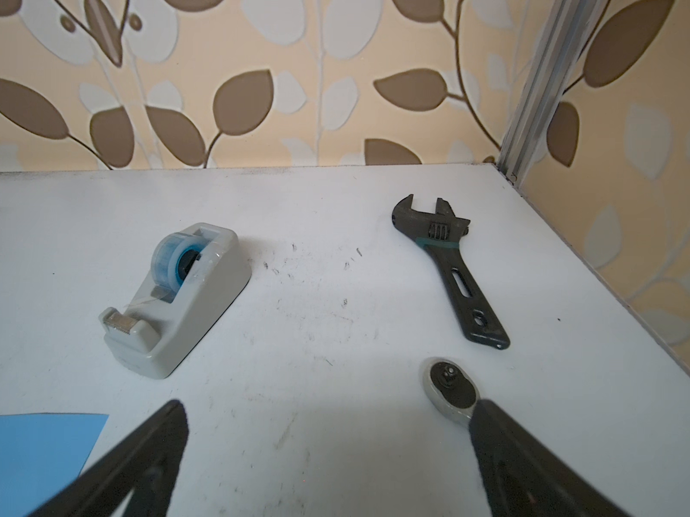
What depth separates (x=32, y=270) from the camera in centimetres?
27.9

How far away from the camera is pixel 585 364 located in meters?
0.224

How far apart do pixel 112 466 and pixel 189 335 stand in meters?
0.167

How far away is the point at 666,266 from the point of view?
29.6 cm

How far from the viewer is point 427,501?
164mm

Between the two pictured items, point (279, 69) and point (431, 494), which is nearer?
point (431, 494)

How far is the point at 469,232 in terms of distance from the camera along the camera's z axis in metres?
0.335

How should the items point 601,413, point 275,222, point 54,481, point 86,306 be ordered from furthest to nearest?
point 275,222 → point 86,306 → point 601,413 → point 54,481

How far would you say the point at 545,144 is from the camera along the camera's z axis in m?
0.448

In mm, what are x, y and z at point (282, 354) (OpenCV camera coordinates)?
(-48, 69, 222)

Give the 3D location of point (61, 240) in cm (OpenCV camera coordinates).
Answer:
(-32.7, -2.0, 31.4)

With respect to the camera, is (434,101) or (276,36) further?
(434,101)

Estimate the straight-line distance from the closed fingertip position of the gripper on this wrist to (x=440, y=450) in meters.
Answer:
0.123

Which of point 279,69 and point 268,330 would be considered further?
point 279,69

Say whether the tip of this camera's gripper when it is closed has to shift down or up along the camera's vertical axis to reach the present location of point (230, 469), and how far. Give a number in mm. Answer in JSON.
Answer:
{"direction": "down", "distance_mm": 68}

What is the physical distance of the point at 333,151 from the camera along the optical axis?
47.9 cm

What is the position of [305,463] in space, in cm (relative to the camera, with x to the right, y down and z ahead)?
(-2.4, 11.4, 17.4)

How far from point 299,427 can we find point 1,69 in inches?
23.97

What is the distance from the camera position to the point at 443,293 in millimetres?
270

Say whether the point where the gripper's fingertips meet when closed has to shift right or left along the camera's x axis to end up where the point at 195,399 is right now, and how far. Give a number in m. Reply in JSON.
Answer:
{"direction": "left", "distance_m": 0.097}

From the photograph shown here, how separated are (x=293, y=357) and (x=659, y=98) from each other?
42.2cm

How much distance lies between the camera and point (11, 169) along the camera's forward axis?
0.465 meters

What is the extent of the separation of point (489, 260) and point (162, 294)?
0.983ft

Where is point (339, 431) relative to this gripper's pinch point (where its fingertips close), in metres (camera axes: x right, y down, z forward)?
(0.002, 0.055, 0.091)

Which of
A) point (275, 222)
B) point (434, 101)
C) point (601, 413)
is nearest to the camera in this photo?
point (601, 413)

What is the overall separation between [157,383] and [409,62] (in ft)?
1.506

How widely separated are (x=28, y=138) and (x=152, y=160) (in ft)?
0.629
